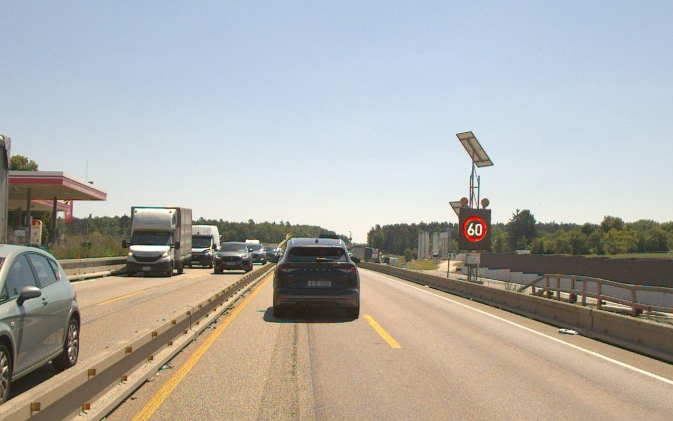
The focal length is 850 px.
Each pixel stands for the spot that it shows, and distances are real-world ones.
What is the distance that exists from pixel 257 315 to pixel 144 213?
23.8m

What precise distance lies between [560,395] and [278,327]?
24.6ft

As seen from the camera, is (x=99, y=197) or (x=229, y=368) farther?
(x=99, y=197)

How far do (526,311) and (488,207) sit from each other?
15793mm

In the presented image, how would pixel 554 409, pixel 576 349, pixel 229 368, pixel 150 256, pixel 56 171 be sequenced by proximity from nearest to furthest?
pixel 554 409 → pixel 229 368 → pixel 576 349 → pixel 150 256 → pixel 56 171

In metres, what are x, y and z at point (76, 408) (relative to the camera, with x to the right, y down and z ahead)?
(-2.04, 1.47, 6.62)

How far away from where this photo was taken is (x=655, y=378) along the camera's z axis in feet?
33.4

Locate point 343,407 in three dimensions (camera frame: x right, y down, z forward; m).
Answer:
(0.06, 1.75, 7.92)

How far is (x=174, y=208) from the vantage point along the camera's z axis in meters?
41.2

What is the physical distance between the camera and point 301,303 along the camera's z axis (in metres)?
16.6

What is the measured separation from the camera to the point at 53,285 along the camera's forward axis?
886 centimetres

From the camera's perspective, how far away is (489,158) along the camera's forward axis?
120 ft

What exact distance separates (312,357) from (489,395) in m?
3.34

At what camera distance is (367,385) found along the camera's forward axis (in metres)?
9.11

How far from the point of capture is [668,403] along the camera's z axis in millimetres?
8415

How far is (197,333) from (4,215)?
15.0ft

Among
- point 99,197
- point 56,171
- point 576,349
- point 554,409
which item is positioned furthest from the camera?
point 99,197

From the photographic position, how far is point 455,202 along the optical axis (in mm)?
37270

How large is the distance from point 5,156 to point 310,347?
6.94 meters

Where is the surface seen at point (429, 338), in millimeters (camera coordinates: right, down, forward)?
(1512, 1996, 13880)

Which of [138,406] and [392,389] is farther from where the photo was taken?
[392,389]

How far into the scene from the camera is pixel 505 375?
9932 millimetres

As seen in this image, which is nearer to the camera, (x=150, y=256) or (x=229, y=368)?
(x=229, y=368)
